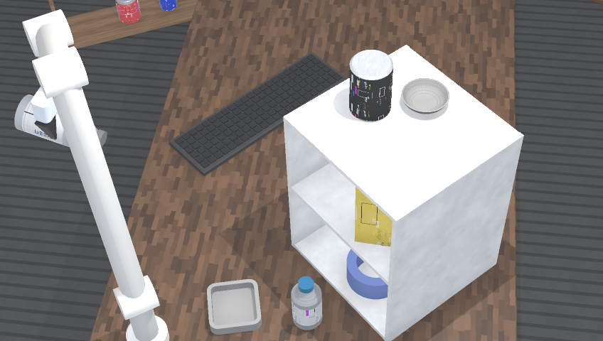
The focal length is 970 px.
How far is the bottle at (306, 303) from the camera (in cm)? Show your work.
Real size: about 5.6 cm
Opposite edges: (291, 303), (321, 303)
Size in the image = 321 - 291 = 30 px
Depth = focal length * real size / size in the image = 970 * 5.6 / 30 = 181.1 cm
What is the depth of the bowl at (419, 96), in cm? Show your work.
Real size: about 8.5 cm
Opposite edges: (401, 96), (449, 96)
Size in the image = 449 - 401 = 48 px
Depth = focal length * real size / size in the image = 970 * 8.5 / 48 = 171.8 cm
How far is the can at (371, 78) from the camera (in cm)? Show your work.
Real size: about 12.4 cm
Opposite edges: (371, 50), (371, 121)
Size in the image = 121 - 50 = 71 px
Depth = focal length * real size / size in the image = 970 * 12.4 / 71 = 169.4 cm
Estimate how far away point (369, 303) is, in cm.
189.3
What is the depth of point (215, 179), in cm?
212.3
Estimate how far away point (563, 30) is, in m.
3.311
